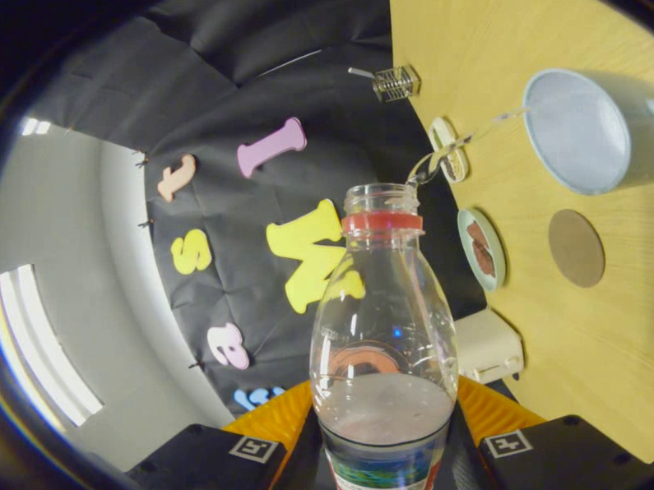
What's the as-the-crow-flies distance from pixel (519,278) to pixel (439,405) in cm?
41.1 cm
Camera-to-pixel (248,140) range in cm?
90.1 cm
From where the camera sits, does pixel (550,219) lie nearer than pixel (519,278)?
yes
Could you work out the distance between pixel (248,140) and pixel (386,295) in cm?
99.8 cm
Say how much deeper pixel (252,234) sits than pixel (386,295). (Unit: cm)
82.1 cm
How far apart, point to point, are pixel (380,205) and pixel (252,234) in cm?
86.1 cm
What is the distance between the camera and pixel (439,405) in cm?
7.5 cm
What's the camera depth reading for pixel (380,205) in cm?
9.5 cm
